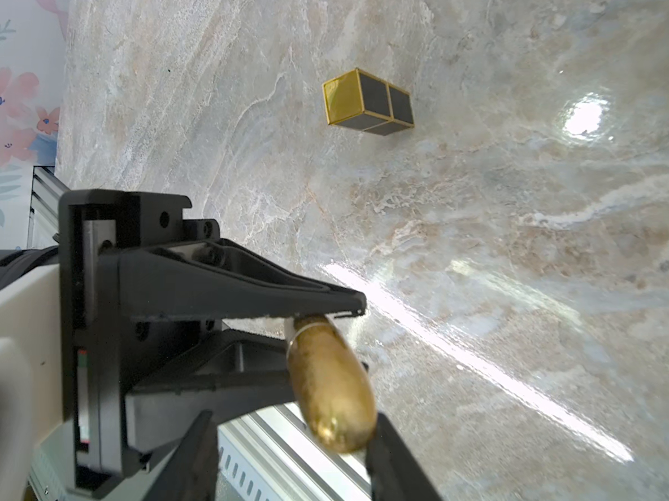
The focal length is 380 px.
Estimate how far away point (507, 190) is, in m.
0.23
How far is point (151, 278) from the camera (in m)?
0.12
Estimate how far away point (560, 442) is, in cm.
21.8
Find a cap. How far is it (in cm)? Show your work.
Location: (330, 385)
Edge pixels: (294, 396), (366, 371)
Apparent size = √((366 − 294)² + (396 − 371)²) = 76 px
Actual size ≈ 1.9 cm
Distance from the camera = focal length × actual size ÷ apparent size = 380 × 1.9 ÷ 76 = 9.5 cm
